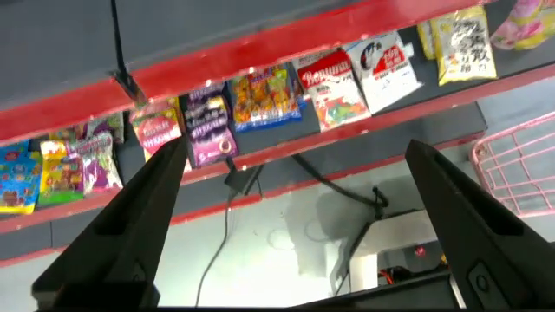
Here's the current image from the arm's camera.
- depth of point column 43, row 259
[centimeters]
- Estimated at 121.4 cm.
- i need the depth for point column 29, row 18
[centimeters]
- About 33.4 cm.
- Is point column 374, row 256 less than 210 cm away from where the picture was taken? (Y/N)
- Y
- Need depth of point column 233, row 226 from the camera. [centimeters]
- Somewhere near 115.0 cm.
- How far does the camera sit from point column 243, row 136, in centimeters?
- Looks like 69.3 cm.
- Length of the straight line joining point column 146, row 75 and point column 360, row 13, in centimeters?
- Around 23.6 cm.
